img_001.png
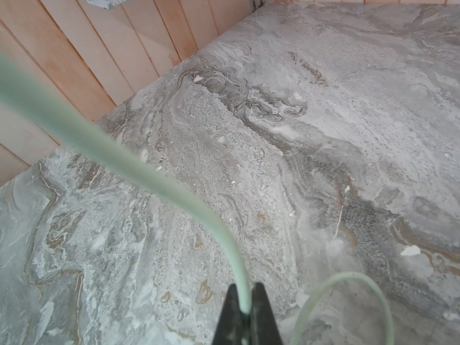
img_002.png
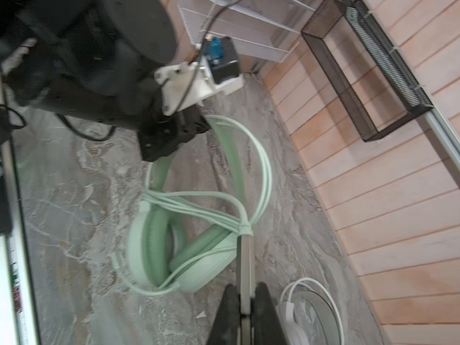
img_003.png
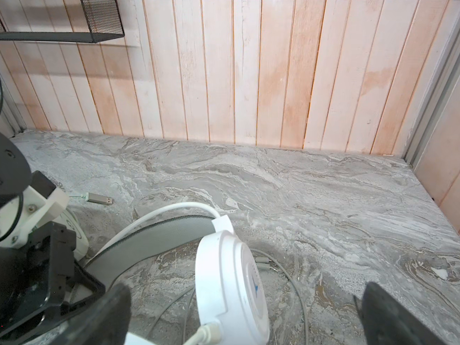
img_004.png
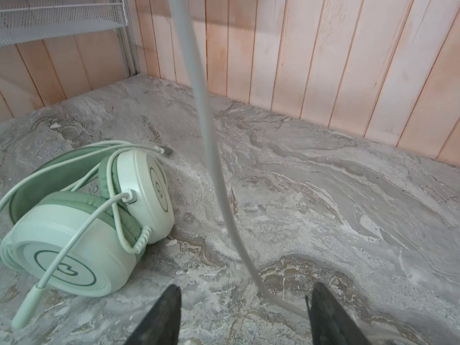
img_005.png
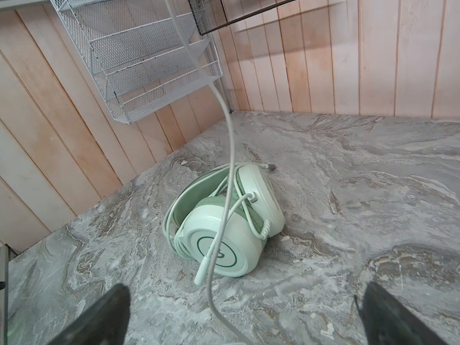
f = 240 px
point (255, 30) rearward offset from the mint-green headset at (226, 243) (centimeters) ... 41.7
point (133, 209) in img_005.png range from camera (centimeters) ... 53.6
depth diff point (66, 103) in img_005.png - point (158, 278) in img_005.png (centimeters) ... 26.4
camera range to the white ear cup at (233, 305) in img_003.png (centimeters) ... 17.5
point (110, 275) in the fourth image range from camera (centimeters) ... 20.9
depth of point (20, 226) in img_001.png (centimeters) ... 32.7
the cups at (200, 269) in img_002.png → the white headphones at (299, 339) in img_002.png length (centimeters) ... 28.2
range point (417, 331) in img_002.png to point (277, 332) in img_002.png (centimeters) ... 84.6
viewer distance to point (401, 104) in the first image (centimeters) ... 24.1
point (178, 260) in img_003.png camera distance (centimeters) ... 39.3
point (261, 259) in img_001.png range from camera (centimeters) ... 19.5
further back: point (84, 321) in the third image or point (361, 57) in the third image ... point (361, 57) in the third image
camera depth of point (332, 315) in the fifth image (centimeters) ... 23.8
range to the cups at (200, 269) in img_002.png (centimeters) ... 28.8
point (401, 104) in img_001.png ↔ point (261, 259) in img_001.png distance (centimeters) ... 21.4
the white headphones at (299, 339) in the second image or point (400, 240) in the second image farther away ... point (400, 240) in the second image
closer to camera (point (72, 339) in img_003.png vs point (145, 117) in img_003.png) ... point (72, 339) in img_003.png
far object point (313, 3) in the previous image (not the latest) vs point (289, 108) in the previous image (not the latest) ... point (289, 108) in the previous image (not the latest)
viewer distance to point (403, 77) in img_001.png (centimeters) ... 26.5
